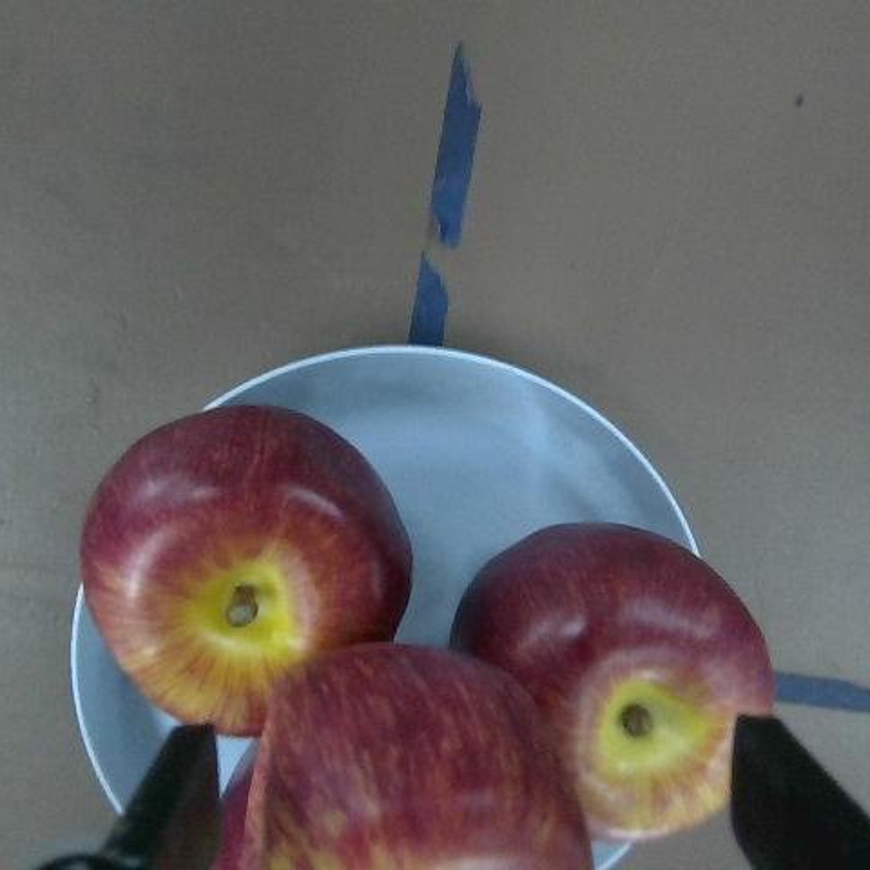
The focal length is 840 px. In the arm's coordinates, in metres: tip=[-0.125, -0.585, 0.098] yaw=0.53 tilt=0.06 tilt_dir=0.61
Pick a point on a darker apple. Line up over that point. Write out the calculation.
Darker apple: at (245, 542)
Spot straight below the gripper: (470, 740)
Error right in the picture ≈ -0.044 m
Error up in the picture ≈ 0.034 m
Picture right, in the arm's axes = (cos(yaw), sin(yaw)) = (cos(0.53), sin(0.53)) = (0.863, 0.506)
Picture up, in the arm's axes = (-sin(yaw), cos(yaw)) = (-0.506, 0.863)
Move = error right × picture right + error up × picture up = -0.044 × (0.863, 0.506) + 0.034 × (-0.506, 0.863) = (-0.055, 0.007) m
Goal = tip + move = (-0.125, -0.585) + (-0.055, 0.007) = (-0.180, -0.578) m
Length of the move = √((-0.055)² + 0.007²) = 0.055 m
Lined up before moving (within 0.02 m)? 0.055 ≥ 0.02, so no
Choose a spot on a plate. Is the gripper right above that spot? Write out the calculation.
Plate: at (490, 454)
Spot straight below the gripper: (470, 740)
Error right in the picture ≈ 0.018 m
Error up in the picture ≈ 0.044 m
Picture right, in the arm's axes = (cos(yaw), sin(yaw)) = (cos(0.53), sin(0.53)) = (0.863, 0.506)
Picture up, in the arm's axes = (-sin(yaw), cos(yaw)) = (-0.506, 0.863)
Move = error right × picture right + error up × picture up = 0.018 × (0.863, 0.506) + 0.044 × (-0.506, 0.863) = (-0.007, 0.047) m
Goal = tip + move = (-0.125, -0.585) + (-0.007, 0.047) = (-0.132, -0.538) m
Length of the move = √((-0.007)² + 0.047²) = 0.048 m
Lined up (within 0.02 m)? 0.048 ≥ 0.02, so no
